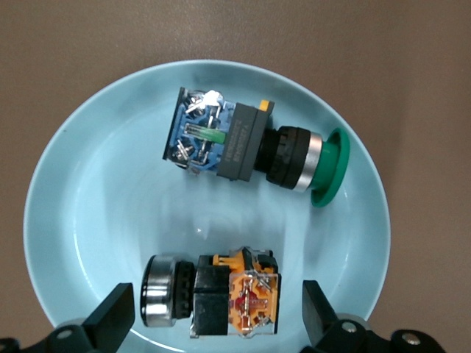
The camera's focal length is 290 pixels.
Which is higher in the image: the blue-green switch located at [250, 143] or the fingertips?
the blue-green switch located at [250, 143]
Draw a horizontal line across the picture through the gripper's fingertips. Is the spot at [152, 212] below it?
no
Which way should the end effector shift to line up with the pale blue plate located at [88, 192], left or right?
left
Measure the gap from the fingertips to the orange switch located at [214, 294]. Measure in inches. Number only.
1.2
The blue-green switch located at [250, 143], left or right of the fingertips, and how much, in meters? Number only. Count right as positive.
0.016
